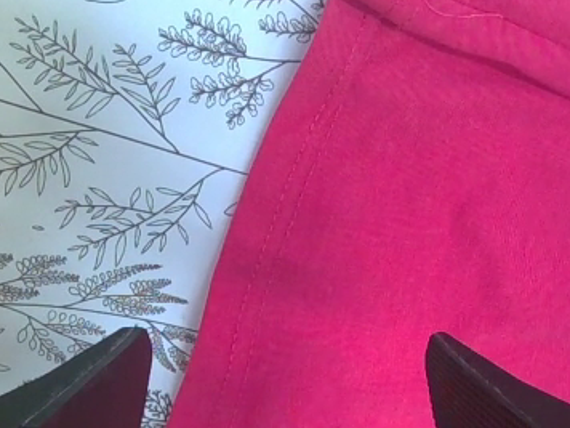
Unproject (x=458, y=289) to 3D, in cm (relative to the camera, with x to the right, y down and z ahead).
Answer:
(5.6, 2.4, 20.0)

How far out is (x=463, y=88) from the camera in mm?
189

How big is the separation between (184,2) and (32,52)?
1.78 inches

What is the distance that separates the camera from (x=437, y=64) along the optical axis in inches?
7.34

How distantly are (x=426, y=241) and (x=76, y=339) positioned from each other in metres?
0.11

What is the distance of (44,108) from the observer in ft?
0.60

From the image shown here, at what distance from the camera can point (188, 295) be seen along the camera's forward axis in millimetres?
196

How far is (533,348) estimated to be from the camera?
206 mm

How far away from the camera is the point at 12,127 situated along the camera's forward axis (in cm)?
18.3

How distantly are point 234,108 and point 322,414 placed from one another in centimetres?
10.2

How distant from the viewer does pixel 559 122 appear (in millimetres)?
195

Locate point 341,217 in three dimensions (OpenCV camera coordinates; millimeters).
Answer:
(17, 1, 193)

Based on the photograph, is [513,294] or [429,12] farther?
[513,294]

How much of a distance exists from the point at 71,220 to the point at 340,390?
0.329 ft

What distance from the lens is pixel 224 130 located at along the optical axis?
0.19m

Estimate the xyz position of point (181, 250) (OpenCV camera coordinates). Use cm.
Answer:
(-3.2, 1.2, 19.4)

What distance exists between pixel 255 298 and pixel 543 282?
0.311 feet

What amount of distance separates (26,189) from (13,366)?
55 mm

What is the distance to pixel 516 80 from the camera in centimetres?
19.1
